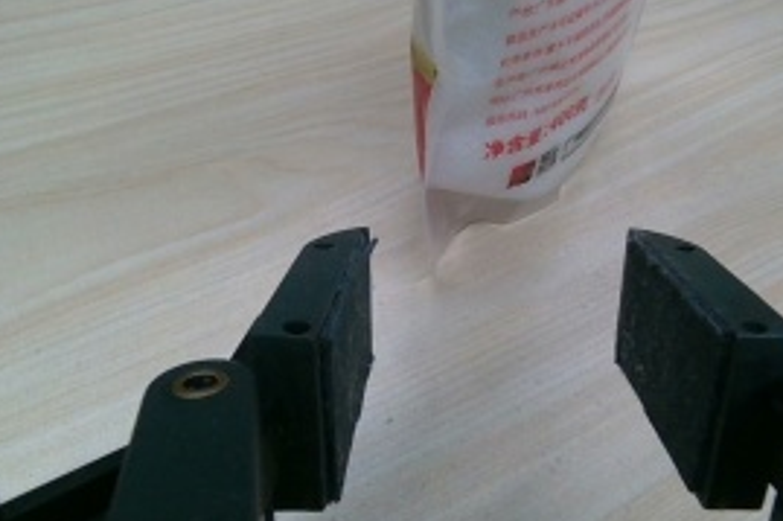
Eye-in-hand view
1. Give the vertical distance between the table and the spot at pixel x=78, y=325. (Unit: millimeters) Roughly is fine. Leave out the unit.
0
